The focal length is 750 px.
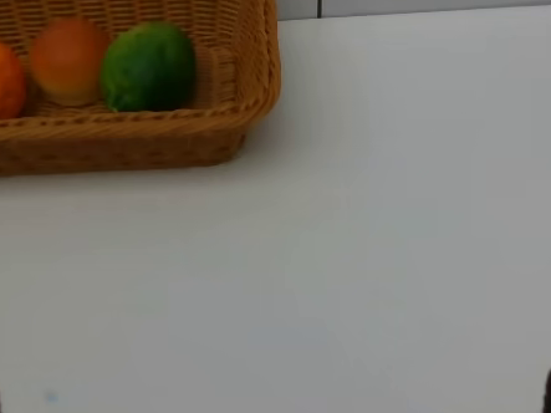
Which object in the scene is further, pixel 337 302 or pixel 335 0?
pixel 335 0

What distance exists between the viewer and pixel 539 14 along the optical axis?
65.9 cm

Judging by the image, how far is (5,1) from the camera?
0.61 metres

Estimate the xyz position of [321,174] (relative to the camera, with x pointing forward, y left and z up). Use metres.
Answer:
(0.538, -0.033, 0.023)

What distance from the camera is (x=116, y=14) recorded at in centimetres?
62.0

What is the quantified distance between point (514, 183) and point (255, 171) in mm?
178

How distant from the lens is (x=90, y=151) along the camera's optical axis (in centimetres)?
52.1

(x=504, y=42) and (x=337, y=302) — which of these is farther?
(x=504, y=42)

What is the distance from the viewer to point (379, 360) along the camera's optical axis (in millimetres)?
430

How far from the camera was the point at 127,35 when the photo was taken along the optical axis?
53.1 centimetres

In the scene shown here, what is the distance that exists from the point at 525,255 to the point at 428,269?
0.200ft

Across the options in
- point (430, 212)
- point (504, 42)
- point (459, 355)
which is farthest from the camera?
point (504, 42)

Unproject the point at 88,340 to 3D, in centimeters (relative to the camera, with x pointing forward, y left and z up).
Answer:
(44.8, 11.3, -8.1)

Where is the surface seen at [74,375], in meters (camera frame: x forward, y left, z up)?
(0.431, 0.117, -0.098)

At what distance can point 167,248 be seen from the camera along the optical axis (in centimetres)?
49.6

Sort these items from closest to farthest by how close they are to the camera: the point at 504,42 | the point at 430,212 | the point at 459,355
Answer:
the point at 459,355
the point at 430,212
the point at 504,42

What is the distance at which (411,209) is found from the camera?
510mm

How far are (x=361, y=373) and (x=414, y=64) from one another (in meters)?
0.29

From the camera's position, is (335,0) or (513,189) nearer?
(513,189)

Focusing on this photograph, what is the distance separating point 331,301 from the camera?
0.46m

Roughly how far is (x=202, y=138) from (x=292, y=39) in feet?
0.61

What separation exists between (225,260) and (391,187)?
129 mm

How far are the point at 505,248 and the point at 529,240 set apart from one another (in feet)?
0.05
